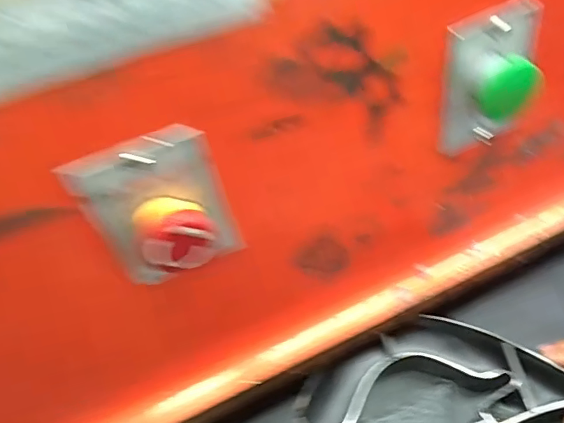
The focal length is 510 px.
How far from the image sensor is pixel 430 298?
420 millimetres

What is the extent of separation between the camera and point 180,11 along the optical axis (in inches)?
8.61

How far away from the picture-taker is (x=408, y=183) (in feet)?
1.142

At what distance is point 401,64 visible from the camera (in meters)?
0.280

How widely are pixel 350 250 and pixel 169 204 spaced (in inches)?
5.68

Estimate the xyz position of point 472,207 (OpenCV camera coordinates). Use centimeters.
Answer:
(15.5, -0.3, 40.0)

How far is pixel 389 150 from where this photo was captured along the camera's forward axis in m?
0.320

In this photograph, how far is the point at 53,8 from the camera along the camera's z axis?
200 mm

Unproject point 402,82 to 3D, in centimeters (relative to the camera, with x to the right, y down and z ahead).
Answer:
(7.0, -7.4, 29.0)

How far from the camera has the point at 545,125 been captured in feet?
1.211

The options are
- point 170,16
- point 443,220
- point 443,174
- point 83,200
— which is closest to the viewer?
point 170,16

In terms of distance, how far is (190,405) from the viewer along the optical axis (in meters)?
0.388

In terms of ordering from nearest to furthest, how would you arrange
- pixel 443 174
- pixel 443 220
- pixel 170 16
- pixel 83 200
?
pixel 170 16
pixel 83 200
pixel 443 174
pixel 443 220

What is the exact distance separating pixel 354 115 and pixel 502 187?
0.175 meters

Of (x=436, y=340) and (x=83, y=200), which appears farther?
(x=436, y=340)

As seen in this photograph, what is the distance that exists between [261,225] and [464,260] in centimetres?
20.1

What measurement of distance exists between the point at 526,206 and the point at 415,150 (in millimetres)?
169

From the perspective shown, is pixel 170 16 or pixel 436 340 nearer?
pixel 170 16

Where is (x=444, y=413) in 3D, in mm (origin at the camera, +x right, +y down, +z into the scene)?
(137, 170, 408)

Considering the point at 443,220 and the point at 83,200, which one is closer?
the point at 83,200

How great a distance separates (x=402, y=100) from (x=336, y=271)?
5.53 inches

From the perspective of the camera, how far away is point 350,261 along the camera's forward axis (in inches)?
14.94

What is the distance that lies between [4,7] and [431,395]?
39.6 centimetres
